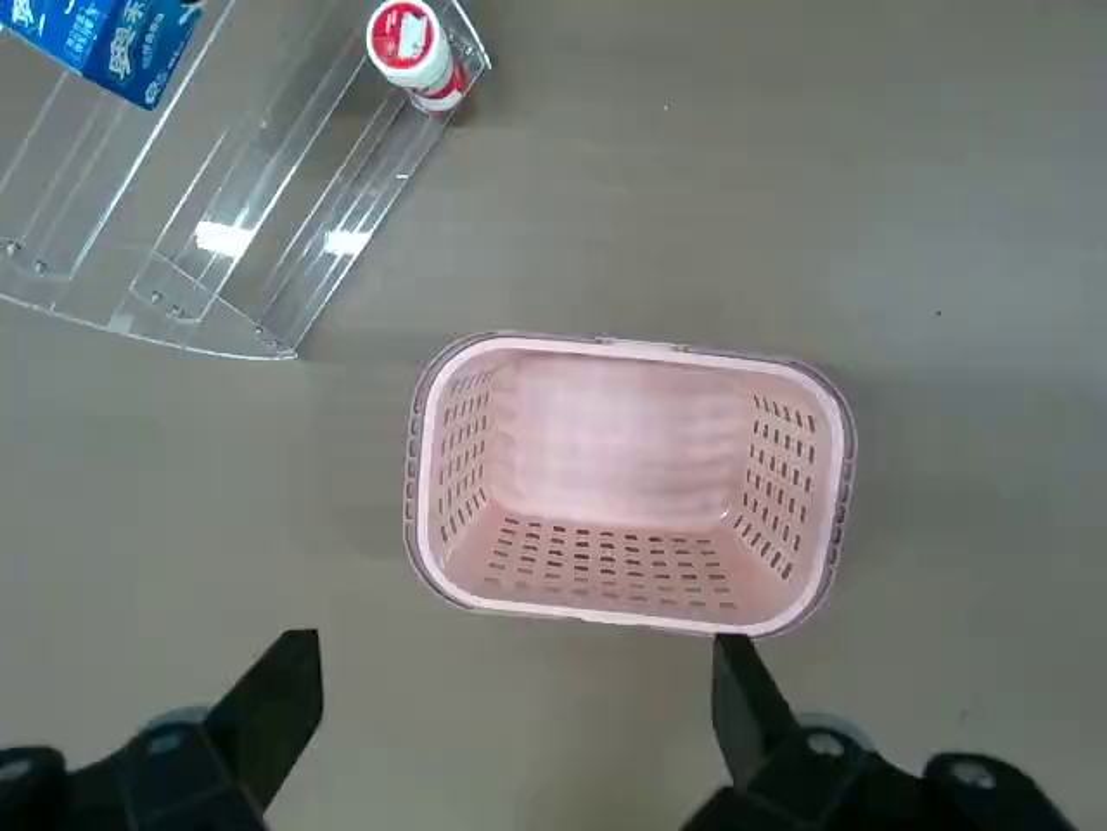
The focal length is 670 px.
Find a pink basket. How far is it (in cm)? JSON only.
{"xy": [606, 565], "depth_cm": 55.9}
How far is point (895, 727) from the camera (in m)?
0.661
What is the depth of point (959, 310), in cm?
59.5
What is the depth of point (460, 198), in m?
0.599
